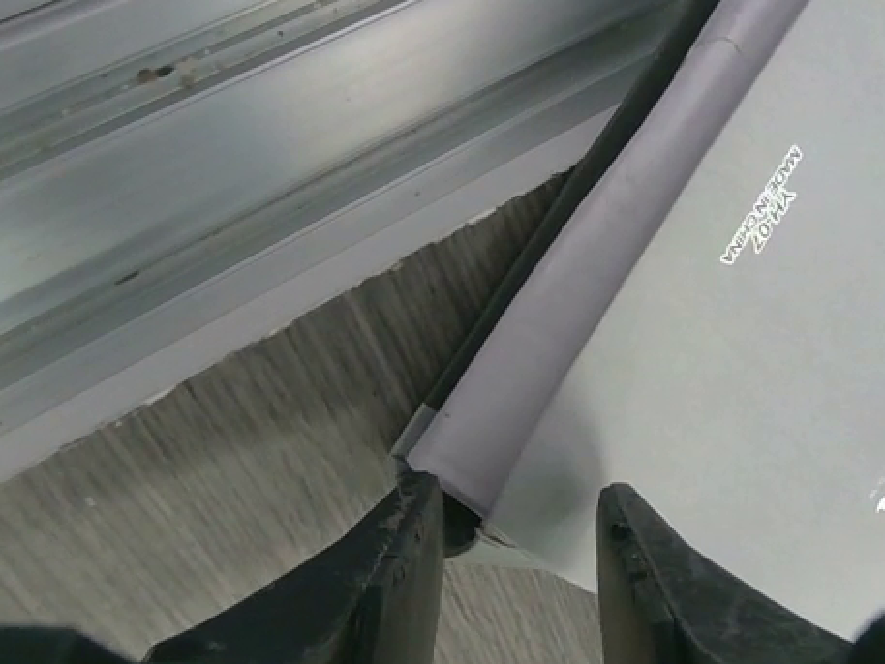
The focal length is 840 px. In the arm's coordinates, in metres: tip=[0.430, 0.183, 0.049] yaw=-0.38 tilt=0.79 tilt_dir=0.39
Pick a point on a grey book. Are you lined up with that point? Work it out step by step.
Grey book: pixel (853, 378)
Going straight down, the gripper lands at: (503, 477)
Gap right in the image ≈ 0.091 m
Gap up in the image ≈ 0.003 m
Image right, in the arm's axes = (cos(yaw), sin(yaw)) = (cos(-0.38), sin(-0.38)) = (0.929, -0.371)
Image up, in the arm's axes = (-sin(yaw), cos(yaw)) = (0.371, 0.929)
Move = gap right × image right + gap up × image up = 0.091 × (0.929, -0.371) + 0.003 × (0.371, 0.929) = (0.086, -0.031) m
Target = tip + move = (0.430, 0.183) + (0.086, -0.031) = (0.516, 0.152) m
Distance to move = √(0.086² + (-0.031)²) = 0.091 m
Lined up (within 0.02 m)? 0.091 ≥ 0.02, so no
